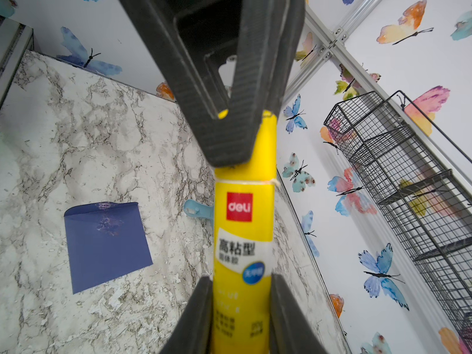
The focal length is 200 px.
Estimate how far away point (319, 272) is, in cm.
62.0
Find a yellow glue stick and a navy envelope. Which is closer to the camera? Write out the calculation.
Yellow glue stick: at (243, 187), depth ≈ 6.4 cm
Navy envelope: at (107, 245), depth ≈ 32.4 cm
Depths: 6.4 < 32.4
Closer: yellow glue stick
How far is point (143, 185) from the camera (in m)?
0.414
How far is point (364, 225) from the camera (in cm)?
55.6
